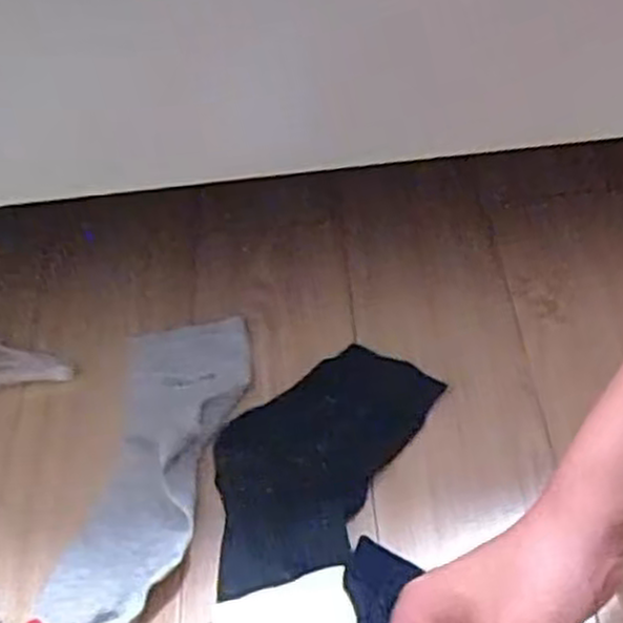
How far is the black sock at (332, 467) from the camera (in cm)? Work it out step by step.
Edge pixels: (364, 346), (219, 601)
Actual span ≈ 19.8 cm
Span in the image = √((364 − 219)² + (601 − 346)²) = 293 px
Focal length ≈ 820 px
Depth = focal length × actual span / span in the image = 820 × 19.8 / 293 = 55.4 cm
